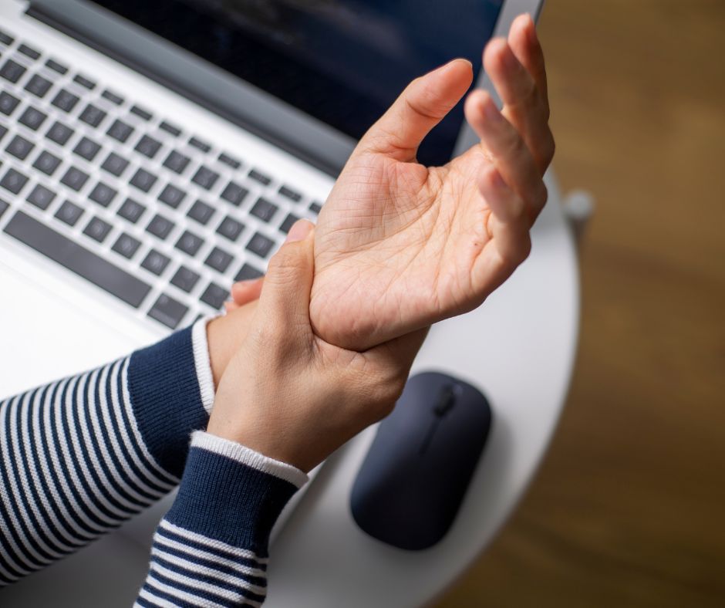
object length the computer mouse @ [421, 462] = 98 mm.
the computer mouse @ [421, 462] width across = 57 mm.
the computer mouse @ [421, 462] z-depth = 606 mm.
